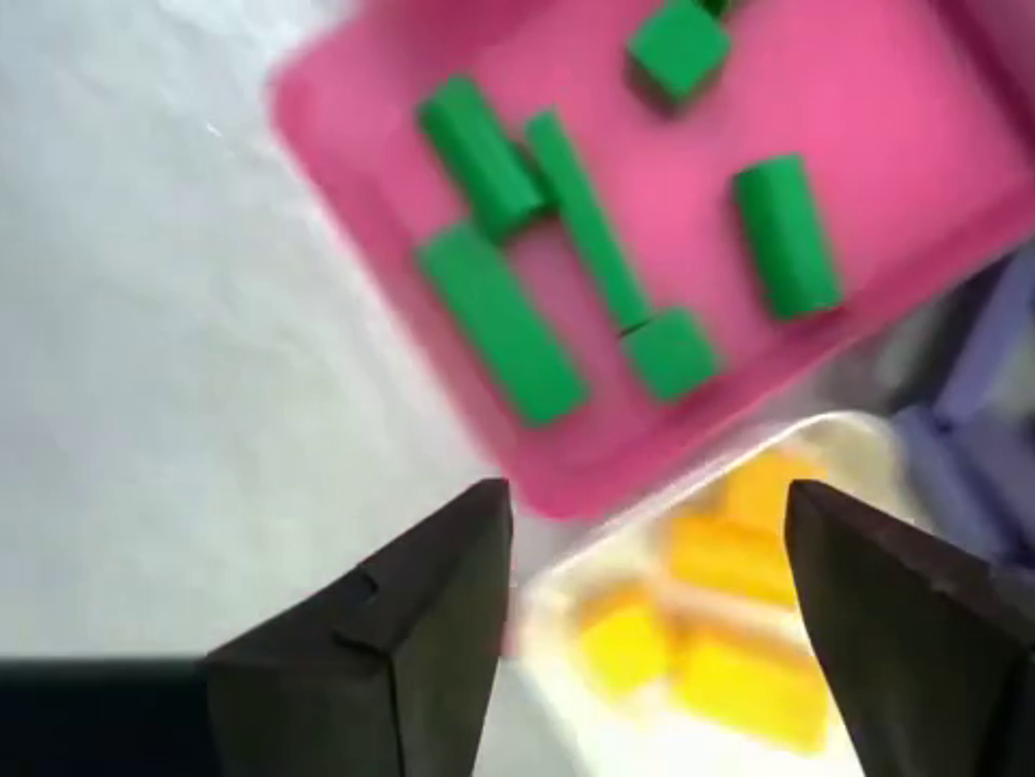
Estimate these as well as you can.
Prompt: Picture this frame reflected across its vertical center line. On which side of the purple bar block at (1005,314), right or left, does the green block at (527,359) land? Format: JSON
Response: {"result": "right"}

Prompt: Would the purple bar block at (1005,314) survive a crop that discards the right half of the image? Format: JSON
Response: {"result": "no"}

